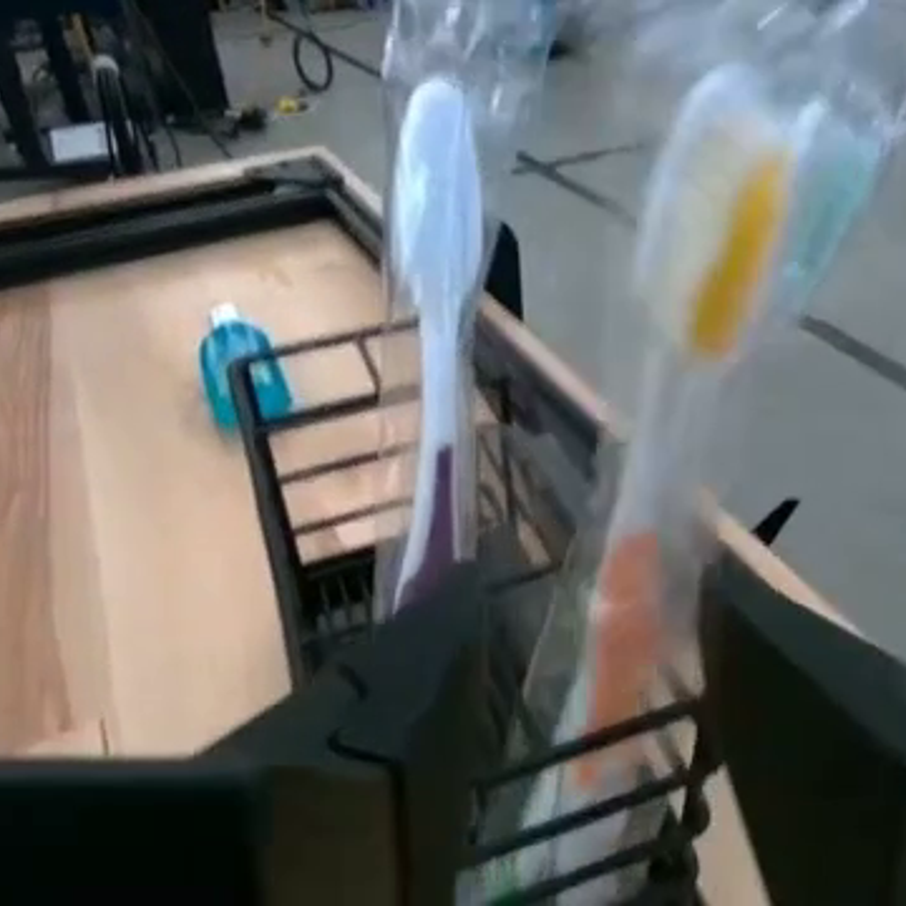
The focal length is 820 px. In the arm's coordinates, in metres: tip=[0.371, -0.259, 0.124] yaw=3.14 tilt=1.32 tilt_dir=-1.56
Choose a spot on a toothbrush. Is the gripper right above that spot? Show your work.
Toothbrush: pixel (434, 215)
Where the gripper would land: (591, 738)
Gap right in the image ≈ -0.022 m
Gap up in the image ≈ 0.039 m
Image right, in the arm's axes = (cos(yaw), sin(yaw)) = (cos(3.14), sin(3.14)) = (-1.000, 0.002)
Image up, in the arm's axes = (-sin(yaw), cos(yaw)) = (-0.002, -1.000)
Move = gap right · image right + gap up · image up = -0.022 · (-1.000, 0.002) + 0.039 · (-0.002, -1.000) = (0.022, -0.039) m
Target = tip + move = (0.371, -0.259) + (0.022, -0.039) = (0.393, -0.298) m
Distance to move = √(0.022² + (-0.039)²) = 0.045 m
Lined up (within 0.02 m)? 0.045 ≥ 0.02, so no
